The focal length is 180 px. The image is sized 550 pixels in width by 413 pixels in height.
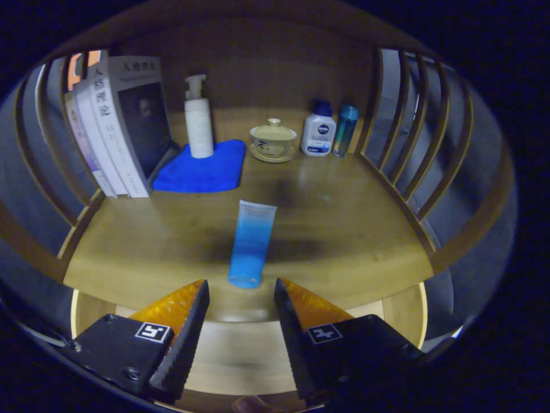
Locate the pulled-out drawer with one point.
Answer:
(230, 350)

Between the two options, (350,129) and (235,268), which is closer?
(235,268)

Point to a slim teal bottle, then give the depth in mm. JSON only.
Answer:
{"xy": [346, 130], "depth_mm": 345}

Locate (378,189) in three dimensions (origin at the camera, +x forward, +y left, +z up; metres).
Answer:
(0.311, -0.200, 0.038)

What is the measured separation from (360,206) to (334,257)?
0.383ft

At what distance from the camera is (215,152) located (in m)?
0.320

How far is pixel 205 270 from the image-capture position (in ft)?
0.535

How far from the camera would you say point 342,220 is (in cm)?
23.8

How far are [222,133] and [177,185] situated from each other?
6.57 inches

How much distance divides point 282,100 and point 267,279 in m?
0.341

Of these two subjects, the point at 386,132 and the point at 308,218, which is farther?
the point at 386,132

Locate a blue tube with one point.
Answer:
(250, 244)

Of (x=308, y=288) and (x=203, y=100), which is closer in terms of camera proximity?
(x=308, y=288)

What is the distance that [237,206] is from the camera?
23.7cm

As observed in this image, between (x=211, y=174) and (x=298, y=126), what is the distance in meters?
0.216

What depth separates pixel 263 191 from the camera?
26.8cm

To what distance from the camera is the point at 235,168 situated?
28.1cm

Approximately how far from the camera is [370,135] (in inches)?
13.62

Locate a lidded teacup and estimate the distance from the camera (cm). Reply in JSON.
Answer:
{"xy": [272, 140], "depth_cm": 28.6}

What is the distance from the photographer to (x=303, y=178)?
30.6cm

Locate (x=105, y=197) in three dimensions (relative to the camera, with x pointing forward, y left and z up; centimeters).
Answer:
(21.5, 28.7, 2.0)

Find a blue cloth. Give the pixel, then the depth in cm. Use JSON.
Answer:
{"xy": [204, 166], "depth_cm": 27.5}

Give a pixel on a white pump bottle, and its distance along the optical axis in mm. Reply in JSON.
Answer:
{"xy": [199, 117], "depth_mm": 261}
